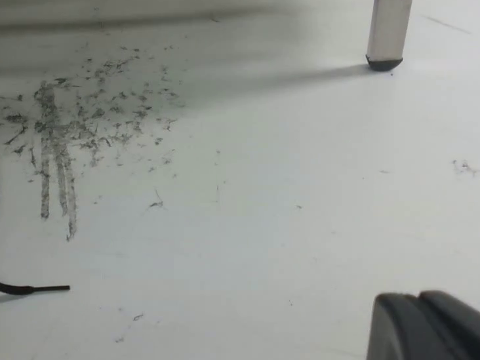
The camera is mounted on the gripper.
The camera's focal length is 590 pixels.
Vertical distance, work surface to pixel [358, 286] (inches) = 0
